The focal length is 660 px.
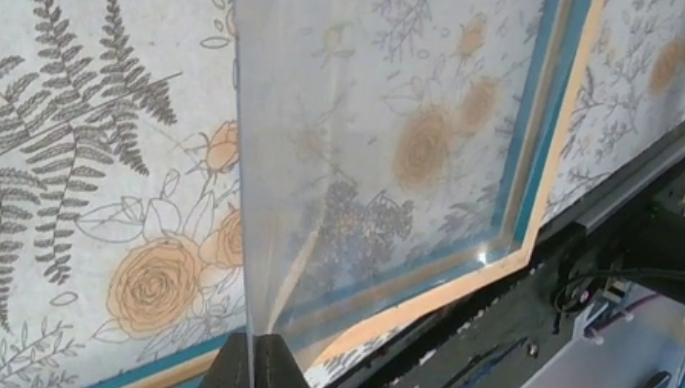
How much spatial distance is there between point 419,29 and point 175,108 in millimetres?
120

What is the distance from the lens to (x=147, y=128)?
209mm

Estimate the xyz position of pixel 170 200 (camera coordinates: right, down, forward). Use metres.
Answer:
(-0.060, 0.002, 0.225)

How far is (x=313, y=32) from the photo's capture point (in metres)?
0.245

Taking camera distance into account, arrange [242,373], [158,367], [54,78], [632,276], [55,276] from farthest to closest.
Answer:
[632,276] > [158,367] > [55,276] > [54,78] > [242,373]

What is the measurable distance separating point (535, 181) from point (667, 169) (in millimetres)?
238

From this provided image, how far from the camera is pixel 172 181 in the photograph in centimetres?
22.4

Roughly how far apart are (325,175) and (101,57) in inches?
4.42

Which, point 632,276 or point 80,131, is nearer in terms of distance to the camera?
point 80,131

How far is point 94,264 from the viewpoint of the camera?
0.212 meters

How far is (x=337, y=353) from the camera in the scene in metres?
0.315

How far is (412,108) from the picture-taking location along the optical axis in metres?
0.304

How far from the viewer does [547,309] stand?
50.4 centimetres

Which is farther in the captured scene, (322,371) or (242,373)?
(322,371)

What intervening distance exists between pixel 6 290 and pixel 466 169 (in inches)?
9.38

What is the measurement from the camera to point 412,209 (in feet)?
1.094

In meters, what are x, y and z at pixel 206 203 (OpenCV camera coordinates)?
(-0.050, 0.003, 0.237)

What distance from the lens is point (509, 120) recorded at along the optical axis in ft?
1.209

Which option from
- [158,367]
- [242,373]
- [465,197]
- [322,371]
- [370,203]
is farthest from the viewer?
[465,197]

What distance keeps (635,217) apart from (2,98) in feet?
1.573

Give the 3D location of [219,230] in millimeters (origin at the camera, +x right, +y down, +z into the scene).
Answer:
(-47, 14, 247)

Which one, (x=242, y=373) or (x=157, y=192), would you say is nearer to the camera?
(x=242, y=373)

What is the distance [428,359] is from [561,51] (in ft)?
0.616
